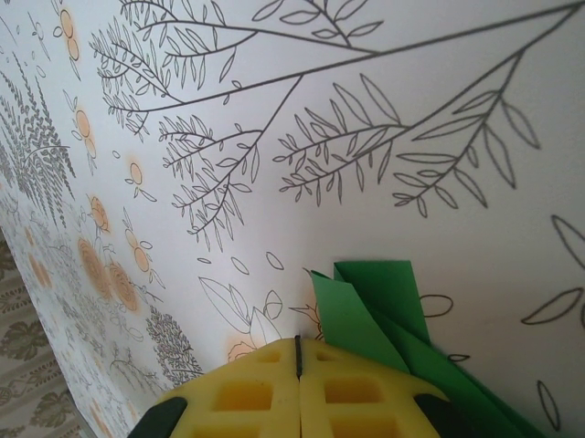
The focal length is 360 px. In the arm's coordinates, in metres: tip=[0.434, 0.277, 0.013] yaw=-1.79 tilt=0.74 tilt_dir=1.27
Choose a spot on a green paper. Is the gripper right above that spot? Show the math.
Green paper: pixel (350, 328)
Where the gripper would land: (303, 351)
Gap right in the picture: about 0.015 m
Gap up in the picture: about 0.016 m
Picture right, in the arm's axes = (cos(yaw), sin(yaw)) = (cos(-1.79), sin(-1.79)) = (-0.217, -0.976)
Picture up, in the arm's axes = (-sin(yaw), cos(yaw)) = (0.976, -0.217)
Move = gap right * picture right + gap up * picture up = 0.015 * (-0.217, -0.976) + 0.016 * (0.976, -0.217) = (0.012, -0.018) m
New position = tip + move = (0.434, 0.277) + (0.012, -0.018) = (0.446, 0.259) m
Length of the move = sqrt(0.012^2 + (-0.018)^2) = 0.022 m
Lined up (within 0.02 m)? 0.022 >= 0.02, so no
